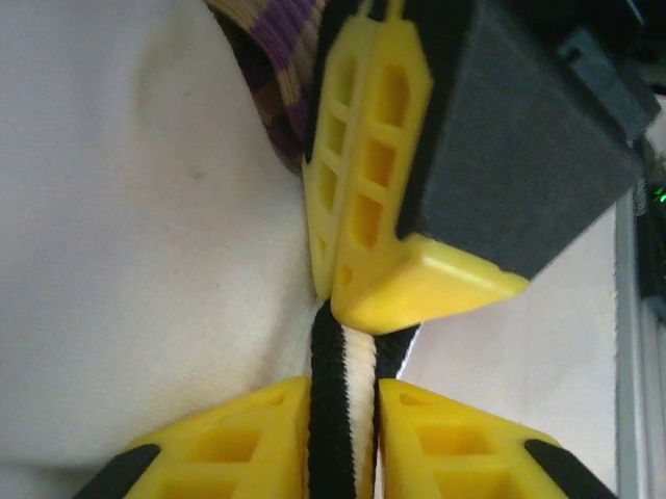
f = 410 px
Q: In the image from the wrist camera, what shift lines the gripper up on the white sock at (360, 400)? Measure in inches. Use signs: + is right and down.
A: [0.2, -0.3]
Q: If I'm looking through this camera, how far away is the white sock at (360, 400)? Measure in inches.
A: 3.3
